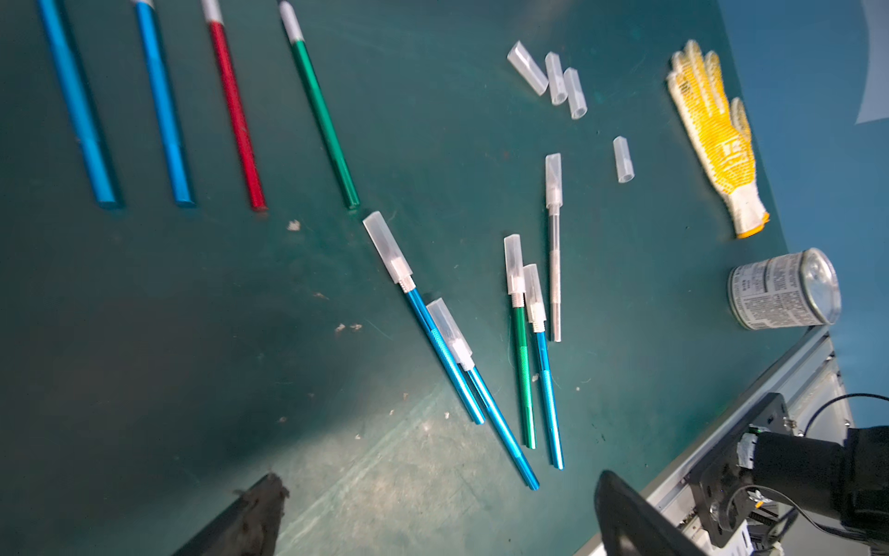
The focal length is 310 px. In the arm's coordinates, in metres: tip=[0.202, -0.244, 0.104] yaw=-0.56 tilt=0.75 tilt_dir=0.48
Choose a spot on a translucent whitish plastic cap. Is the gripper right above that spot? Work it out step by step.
Translucent whitish plastic cap: pixel (452, 334)
Where the gripper would land: (373, 415)
Error right in the image ≈ 0.048 m
Error up in the image ≈ 0.042 m
Image right, in the arm's axes = (cos(yaw), sin(yaw)) = (cos(-0.56), sin(-0.56)) = (0.847, -0.531)
Image up, in the arm's axes = (-sin(yaw), cos(yaw)) = (0.531, 0.847)
Move = error right × image right + error up × image up = 0.048 × (0.847, -0.531) + 0.042 × (0.531, 0.847) = (0.063, 0.010) m
New position = tip + move = (0.202, -0.244) + (0.063, 0.010) = (0.265, -0.234) m
Length of the move = √(0.063² + 0.010²) = 0.064 m
Lined up (within 0.02 m)? 0.064 ≥ 0.02, so no
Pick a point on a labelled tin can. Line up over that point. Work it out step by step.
Labelled tin can: pixel (782, 290)
Where the gripper would land: (373, 415)
Error right in the image ≈ 0.403 m
Error up in the image ≈ 0.086 m
Image right, in the arm's axes = (cos(yaw), sin(yaw)) = (cos(-0.56), sin(-0.56)) = (0.847, -0.531)
Image up, in the arm's axes = (-sin(yaw), cos(yaw)) = (0.531, 0.847)
Move = error right × image right + error up × image up = 0.403 × (0.847, -0.531) + 0.086 × (0.531, 0.847) = (0.387, -0.141) m
New position = tip + move = (0.202, -0.244) + (0.387, -0.141) = (0.589, -0.385) m
Length of the move = √(0.387² + (-0.141)²) = 0.412 m
Lined up before the move (within 0.02 m)? 0.412 ≥ 0.02, so no
